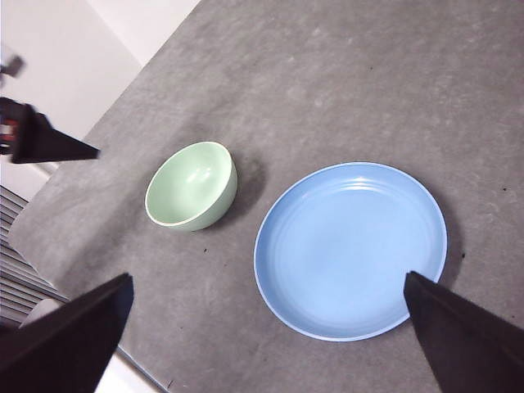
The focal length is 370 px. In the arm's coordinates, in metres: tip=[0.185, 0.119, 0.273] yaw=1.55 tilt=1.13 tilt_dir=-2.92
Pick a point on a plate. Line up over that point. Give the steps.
Plate: at (350, 250)
Where the gripper would land: below the picture
Gap right in the picture ~ -0.023 m
Gap up in the picture ~ 0.153 m
Picture right, in the arm's axes = (cos(yaw), sin(yaw)) = (cos(1.55), sin(1.55)) = (0.021, 1.000)
Picture up, in the arm's axes = (-sin(yaw), cos(yaw)) = (-1.000, 0.021)
Move = gap right * picture right + gap up * picture up = -0.023 * (0.021, 1.000) + 0.153 * (-1.000, 0.021) = (-0.153, -0.020) m
Goal = tip + move = (0.185, 0.119) + (-0.153, -0.020) = (0.032, 0.099) m
Length of the move = sqrt((-0.153)**2 + (-0.020)**2) = 0.154 m
Lined up before the move (within 0.02 m)? 0.154 >= 0.02, so no
